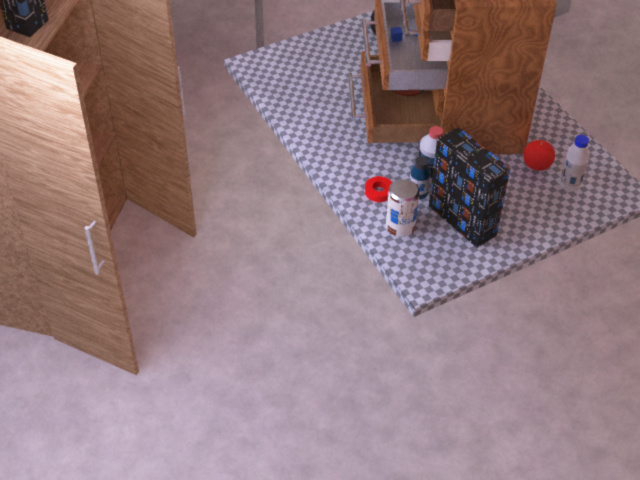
Between the spot at (x=271, y=45) and the bottle at (x=421, y=175), the more distant from the lens is the spot at (x=271, y=45).
Measured from the camera, the can at (x=402, y=208) is 2.3 m away.
Looking through the camera, the spot at (x=493, y=57) is about 2.3 m away.
The camera sees the spot at (x=628, y=277) at a depth of 3.2 m.
By my estimate, the spot at (x=612, y=319) is 3.1 m from the camera.
